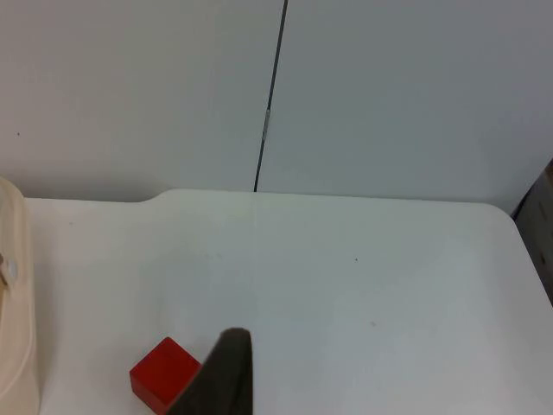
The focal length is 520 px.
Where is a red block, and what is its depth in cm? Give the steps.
Pixel: (164, 373)
Opposite edges: (141, 399), (183, 349)
Apparent span = sqrt((183 - 141)^2 + (399 - 349)^2) = 65 px
Physical span ≈ 6.3 cm
Depth = focal length * physical span / apparent span = 520 * 6.3 / 65 = 50.4 cm
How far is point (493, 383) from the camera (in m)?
0.591
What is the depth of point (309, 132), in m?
0.657
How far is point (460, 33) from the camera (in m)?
0.566
